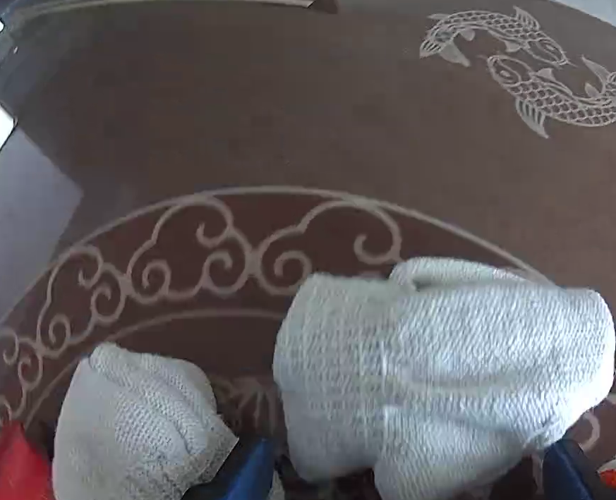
Give the depth of the knitted gloves seen at (440,381) relative to the camera. Report lengths in meters. Format: JSON
Answer:
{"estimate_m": 0.092}
If you measured from the camera, would the point at (403,450) or the point at (310,491) be closer? Format: JSON
Answer:
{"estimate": "point at (403,450)"}
Report the depth value at the point at (374,186). Report lengths in meters. Format: JSON
Answer:
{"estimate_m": 0.164}
